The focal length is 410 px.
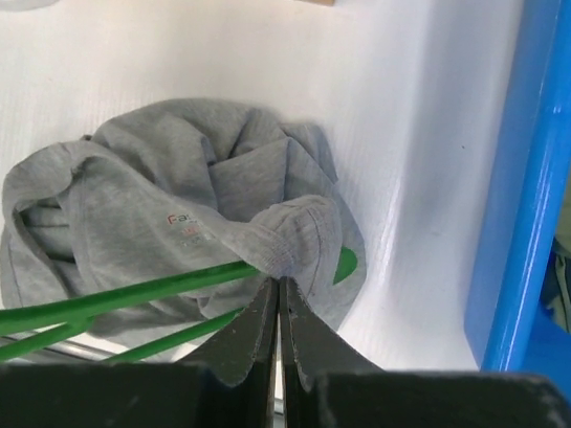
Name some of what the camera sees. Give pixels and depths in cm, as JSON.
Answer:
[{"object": "blue bin", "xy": [541, 161], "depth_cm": 18.2}]

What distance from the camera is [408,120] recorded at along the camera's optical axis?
1.003ft

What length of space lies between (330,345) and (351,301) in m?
0.242

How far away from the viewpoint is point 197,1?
0.308 meters

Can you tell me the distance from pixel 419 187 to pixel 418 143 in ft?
0.108

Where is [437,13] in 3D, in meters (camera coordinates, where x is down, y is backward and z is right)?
(-0.143, -0.293, 0.108)

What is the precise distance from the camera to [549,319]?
30.7cm

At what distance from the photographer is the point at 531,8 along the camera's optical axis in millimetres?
263

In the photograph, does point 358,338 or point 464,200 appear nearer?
point 464,200

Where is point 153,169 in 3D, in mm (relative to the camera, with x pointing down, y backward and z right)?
(-29, -271, -87)

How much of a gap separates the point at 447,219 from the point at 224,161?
0.570 feet

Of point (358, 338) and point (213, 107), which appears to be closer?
point (213, 107)

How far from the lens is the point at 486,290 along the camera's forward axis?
0.237 meters

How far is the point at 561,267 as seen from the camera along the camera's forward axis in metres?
0.287

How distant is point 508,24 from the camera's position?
290 millimetres

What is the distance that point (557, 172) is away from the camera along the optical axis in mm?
181

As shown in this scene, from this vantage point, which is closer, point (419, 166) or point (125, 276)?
point (125, 276)

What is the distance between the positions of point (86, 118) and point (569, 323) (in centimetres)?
39.8
